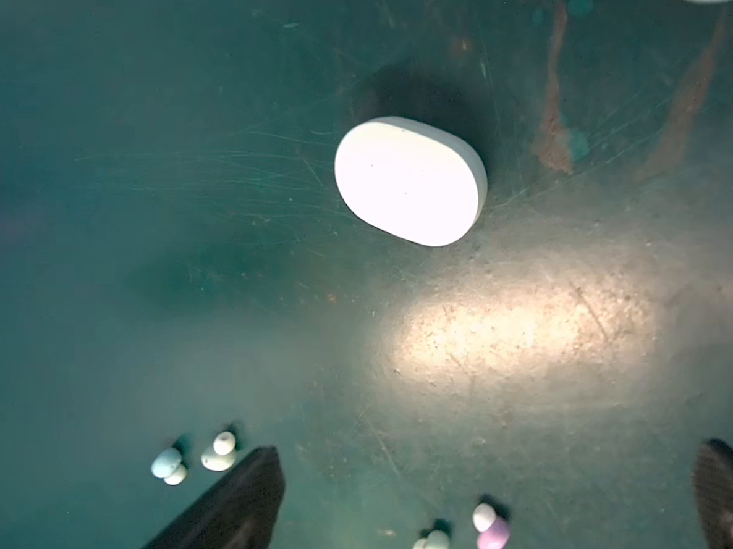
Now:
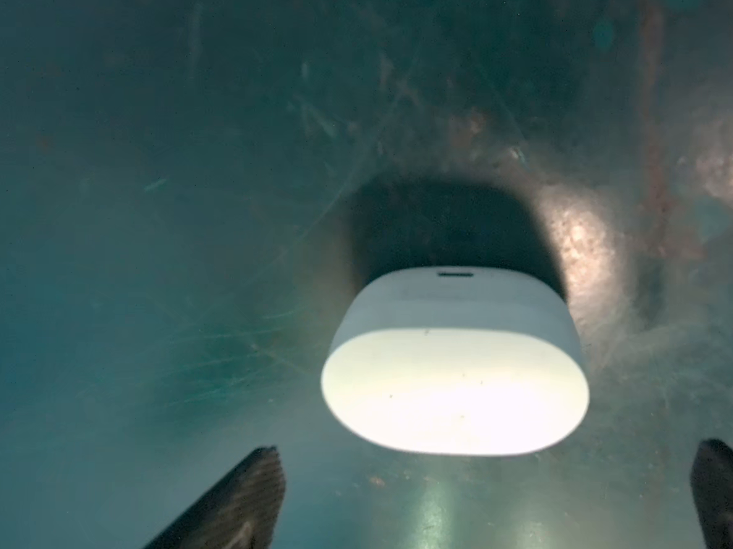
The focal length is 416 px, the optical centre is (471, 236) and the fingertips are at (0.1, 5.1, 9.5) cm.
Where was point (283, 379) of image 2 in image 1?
[305, 184]
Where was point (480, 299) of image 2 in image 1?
[437, 131]
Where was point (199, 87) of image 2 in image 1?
out of view
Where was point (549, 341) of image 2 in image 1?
[465, 159]
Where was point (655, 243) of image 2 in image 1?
[545, 152]
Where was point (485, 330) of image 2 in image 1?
[433, 139]
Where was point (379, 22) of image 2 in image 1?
out of view
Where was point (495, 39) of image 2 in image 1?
[486, 3]
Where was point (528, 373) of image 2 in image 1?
[450, 173]
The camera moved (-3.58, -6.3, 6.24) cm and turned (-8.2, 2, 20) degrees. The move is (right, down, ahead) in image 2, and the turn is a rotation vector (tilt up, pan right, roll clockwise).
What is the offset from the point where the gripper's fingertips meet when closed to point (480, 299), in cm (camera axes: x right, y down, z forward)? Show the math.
In image 1: (437, 131)
Lens distortion: small
With the camera's turn undone = (437, 131) rotated by (8.2, -2, -20) degrees = (374, 87)
Disparity in y = 87 − 299 = -212 px
Pixels from centre = 87 − 236 = -149 px
Depth = (focal length × move down − pixels from centre × move ahead) ÷ disparity = (416 × (-6.3) − (-149) × 6.24) ÷ (-212) = (-2620.8 − (-929.76)) ÷ (-212) = -1691.04 ÷ (-212) = 8.0 cm
Right of the camera = (x − centre x) × depth ÷ focal length = (480 − 471) × 8.0 ÷ 416 = 0.2 cm
Down from the camera = (y − centre y) × depth ÷ focal length = (299 − 236) × 8.0 ÷ 416 = 1.2 cm
From the fingertips = (right, down, depth) − fingertips = (0.2, 1.2, 8.0) − (0.1, 5.1, 9.5) = (0.1, -3.9, -1.5) cm
Between the fingers? no
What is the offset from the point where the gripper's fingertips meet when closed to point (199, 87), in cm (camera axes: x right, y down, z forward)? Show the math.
In image 1: out of view, so can't triangulate
Estimated depth ≈ 8.5 cm
Right of the camera ≈ -5.6 cm
Down from the camera ≈ -2.9 cm
From the fingertips = (right, down, depth) − fingertips = (-5.6, -2.9, 8.5) − (0.1, 5.1, 9.5) = (-5.7, -8.0, -1.0) cm
Between the fingers? no
